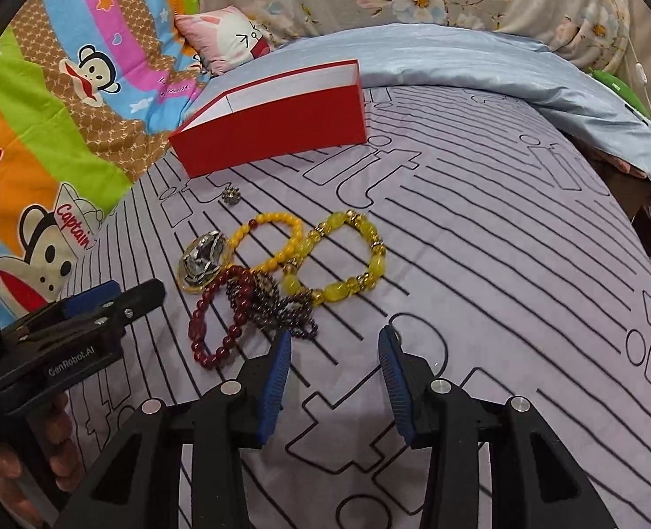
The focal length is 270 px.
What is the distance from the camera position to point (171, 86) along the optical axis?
0.572 meters

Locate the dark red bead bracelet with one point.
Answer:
(216, 320)

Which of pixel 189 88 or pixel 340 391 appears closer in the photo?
pixel 340 391

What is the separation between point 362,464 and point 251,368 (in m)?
0.068

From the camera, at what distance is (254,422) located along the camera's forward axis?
0.067m

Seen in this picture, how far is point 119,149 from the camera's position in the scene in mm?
409

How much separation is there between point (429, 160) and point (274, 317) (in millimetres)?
189

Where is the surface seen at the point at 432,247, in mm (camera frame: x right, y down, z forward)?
(67, -11, 164)

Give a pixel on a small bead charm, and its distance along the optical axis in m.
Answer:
[231,195], 0.240 m

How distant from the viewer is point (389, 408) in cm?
11.3

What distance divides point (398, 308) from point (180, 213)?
24.0 centimetres

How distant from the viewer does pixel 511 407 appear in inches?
2.34

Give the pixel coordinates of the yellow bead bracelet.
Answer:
[337, 258]

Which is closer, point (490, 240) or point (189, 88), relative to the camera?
point (490, 240)

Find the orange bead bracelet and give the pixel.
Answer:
(269, 241)

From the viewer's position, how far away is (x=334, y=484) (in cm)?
9.4

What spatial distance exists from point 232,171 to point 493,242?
272mm

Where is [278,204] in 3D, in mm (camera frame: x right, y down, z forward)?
(-41, -51, 227)

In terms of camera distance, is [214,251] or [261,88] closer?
[214,251]

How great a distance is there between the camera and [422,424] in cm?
6.3

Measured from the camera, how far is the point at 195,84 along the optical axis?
0.581m
